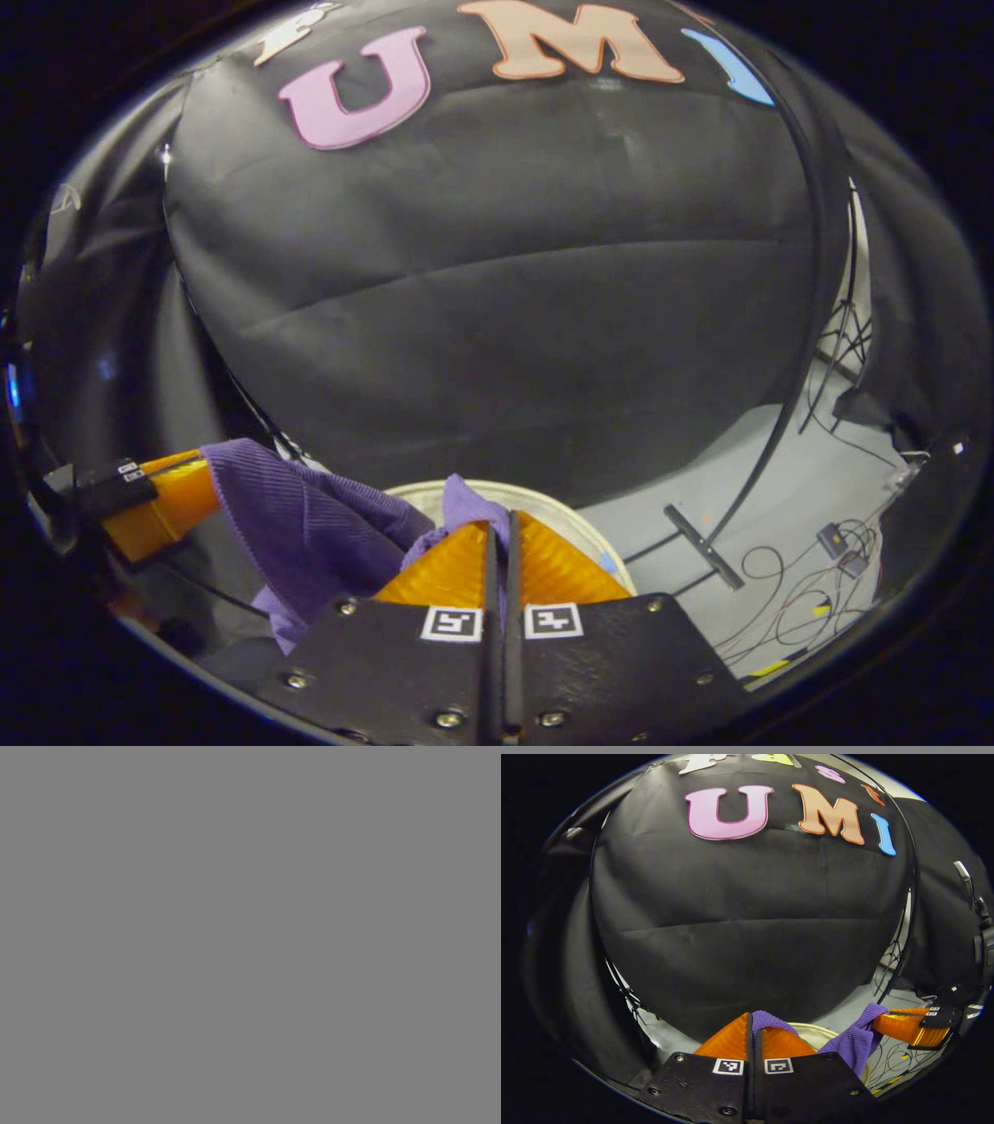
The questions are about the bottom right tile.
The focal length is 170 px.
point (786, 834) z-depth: 399 millimetres
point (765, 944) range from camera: 489 millimetres
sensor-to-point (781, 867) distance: 435 millimetres
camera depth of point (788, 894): 455 millimetres
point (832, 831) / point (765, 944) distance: 506 millimetres
